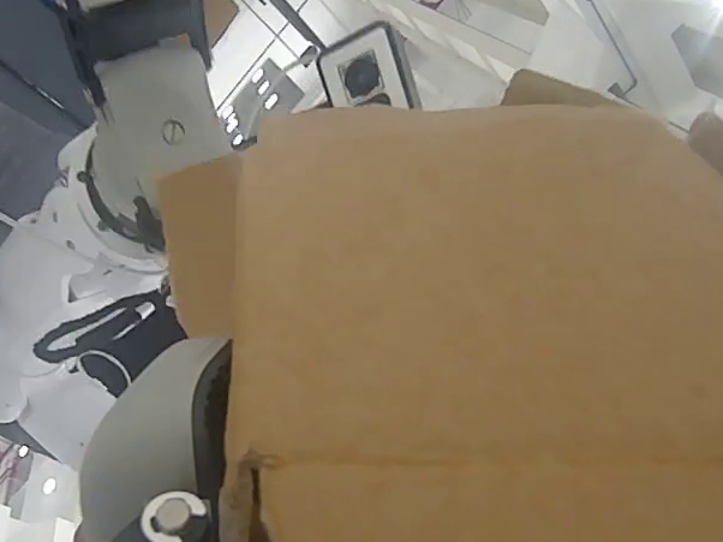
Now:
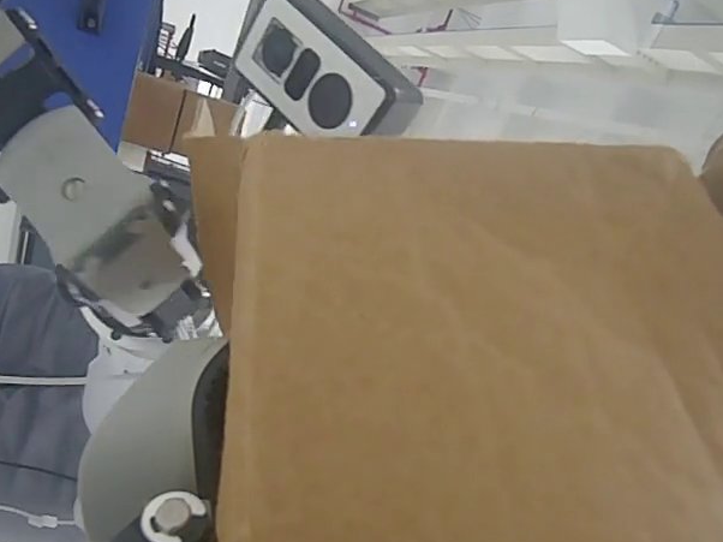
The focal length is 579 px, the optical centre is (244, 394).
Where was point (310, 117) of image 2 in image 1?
[337, 82]
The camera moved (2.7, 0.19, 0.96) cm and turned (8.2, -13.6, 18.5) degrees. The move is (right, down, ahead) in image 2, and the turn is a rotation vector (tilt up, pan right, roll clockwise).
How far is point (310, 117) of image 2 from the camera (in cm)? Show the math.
Match in image 1: (337, 82)
Lens distortion: small
Without the rotation = (337, 82) rotated by (-8.2, 13.6, -18.5) degrees = (380, 135)
Parallax in x = 380 - 310 = 70 px
Pixels from centre = 380 - 244 = 136 px
Depth = (focal length * move right - pixels from centre * move ahead) / parallax = (579 * 2.7 - 136 * 0.96) / 70 = (1563.3 - 130.56) / 70 = 1432.74 / 70 = 20.5 cm
